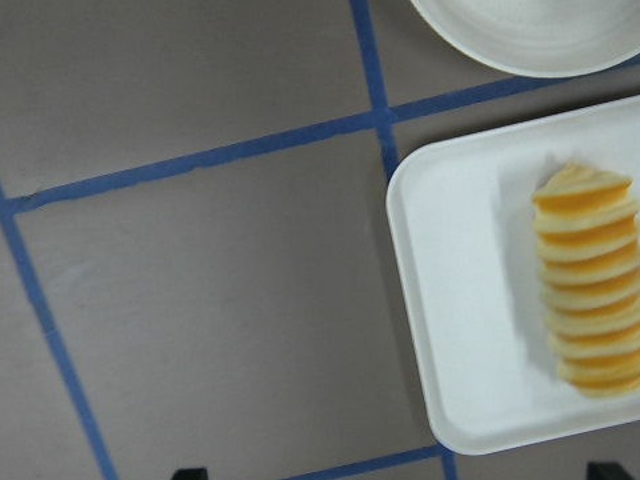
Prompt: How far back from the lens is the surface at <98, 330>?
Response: 40.8cm

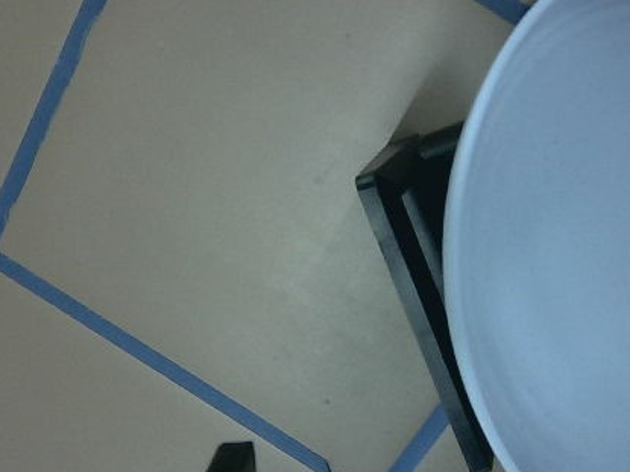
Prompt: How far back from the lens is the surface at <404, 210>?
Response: 24.6cm

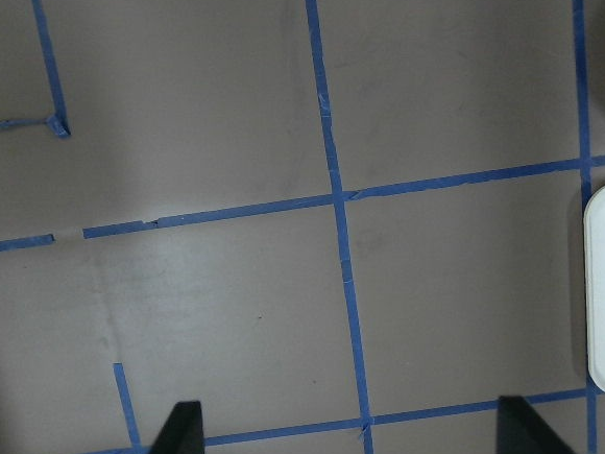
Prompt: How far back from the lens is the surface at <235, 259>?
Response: 47.3cm

